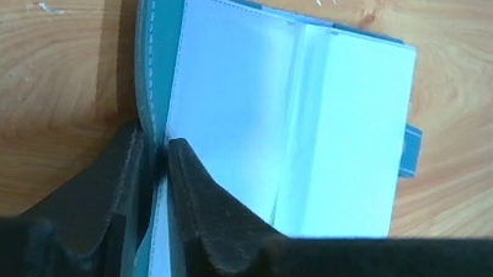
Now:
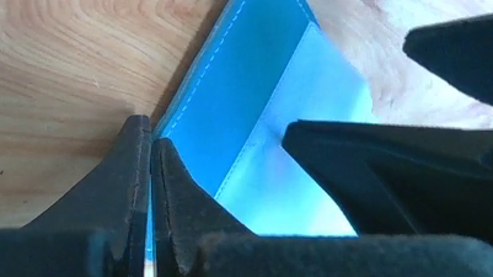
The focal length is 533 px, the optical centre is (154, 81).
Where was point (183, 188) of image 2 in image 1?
on the gripper
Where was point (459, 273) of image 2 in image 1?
on the gripper
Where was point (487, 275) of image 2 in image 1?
on the gripper
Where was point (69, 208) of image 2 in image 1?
on the gripper
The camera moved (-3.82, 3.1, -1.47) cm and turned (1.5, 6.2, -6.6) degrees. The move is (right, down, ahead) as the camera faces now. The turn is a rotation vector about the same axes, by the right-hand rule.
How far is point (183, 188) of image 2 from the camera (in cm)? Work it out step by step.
In image 1: it moves with the camera, so can't triangulate
Depth ~ 10.2 cm
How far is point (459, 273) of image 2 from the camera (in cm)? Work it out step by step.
In image 1: it moves with the camera, so can't triangulate
Depth ~ 3.4 cm
